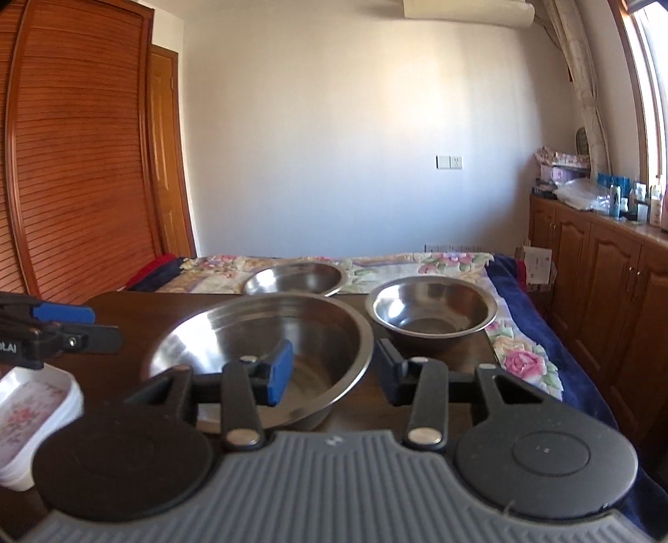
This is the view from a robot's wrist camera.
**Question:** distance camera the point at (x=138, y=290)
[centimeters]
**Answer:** about 100.1 centimeters

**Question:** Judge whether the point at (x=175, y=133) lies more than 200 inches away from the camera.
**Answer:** no

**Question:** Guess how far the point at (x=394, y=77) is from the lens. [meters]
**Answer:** about 1.620 meters

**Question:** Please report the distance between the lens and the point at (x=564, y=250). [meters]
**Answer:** about 1.290 meters

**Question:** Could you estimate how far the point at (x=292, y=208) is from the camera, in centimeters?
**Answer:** about 203.8 centimeters

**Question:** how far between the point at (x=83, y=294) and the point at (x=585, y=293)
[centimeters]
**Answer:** about 206.5 centimeters

